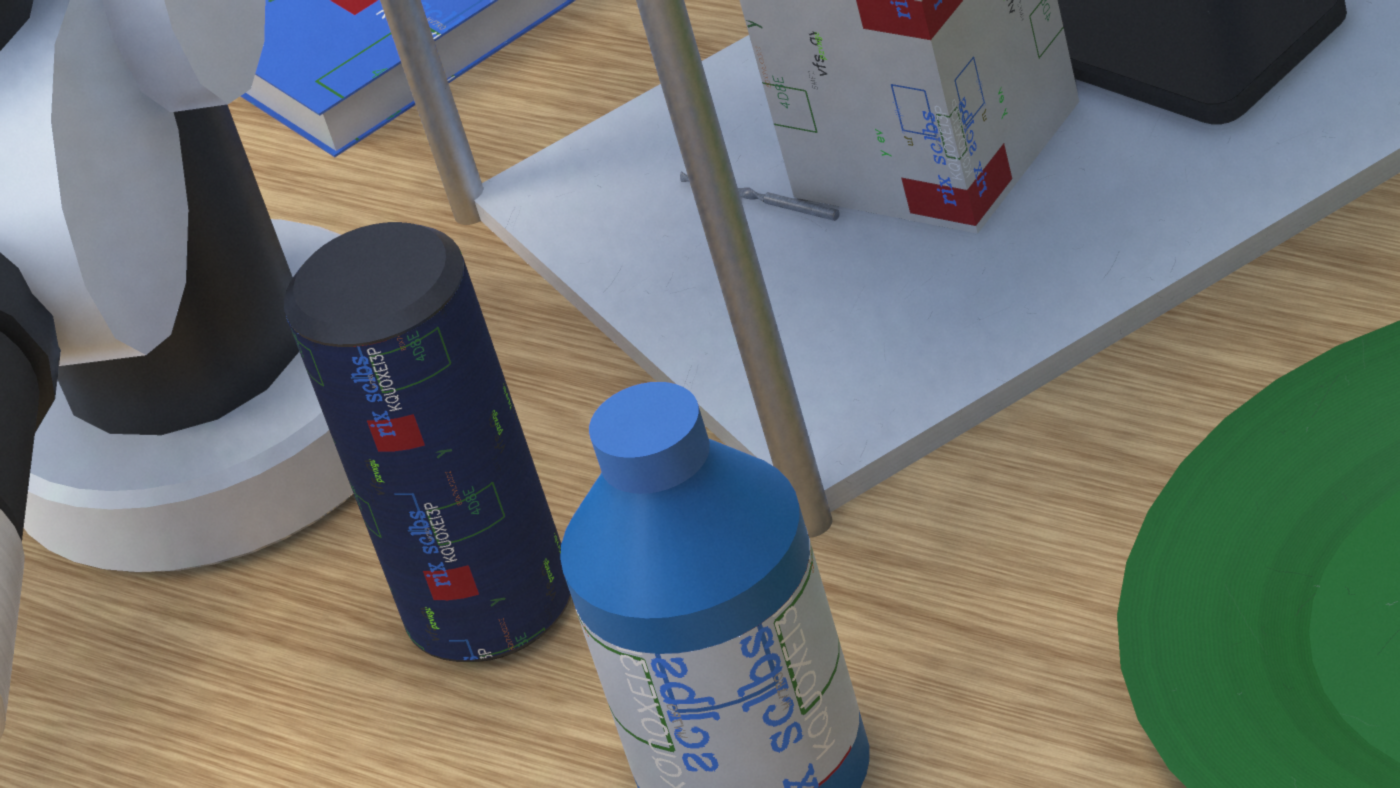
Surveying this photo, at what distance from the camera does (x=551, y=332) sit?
1379 mm

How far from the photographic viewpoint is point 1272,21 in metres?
1.388

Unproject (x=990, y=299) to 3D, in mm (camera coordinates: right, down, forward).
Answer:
(91, -30, 1326)

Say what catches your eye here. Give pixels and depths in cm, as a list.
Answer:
- can (429, 439): 120.5 cm

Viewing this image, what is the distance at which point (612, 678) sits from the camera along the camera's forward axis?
1152mm

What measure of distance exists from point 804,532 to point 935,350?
182 mm

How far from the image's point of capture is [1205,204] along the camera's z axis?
52.62 inches

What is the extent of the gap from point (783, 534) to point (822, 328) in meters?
0.212

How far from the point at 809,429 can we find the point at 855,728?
0.466ft

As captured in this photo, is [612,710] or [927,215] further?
[927,215]

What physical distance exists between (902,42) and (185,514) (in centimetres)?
26.6

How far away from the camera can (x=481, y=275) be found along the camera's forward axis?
141.2cm

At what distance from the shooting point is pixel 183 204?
49.36 inches

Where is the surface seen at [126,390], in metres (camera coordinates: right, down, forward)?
(-0.179, -0.001, 1.318)

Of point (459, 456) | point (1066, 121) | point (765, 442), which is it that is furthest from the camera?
point (1066, 121)

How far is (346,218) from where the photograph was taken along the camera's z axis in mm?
1454

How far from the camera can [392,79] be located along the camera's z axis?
148.7 cm

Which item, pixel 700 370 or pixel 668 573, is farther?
pixel 700 370
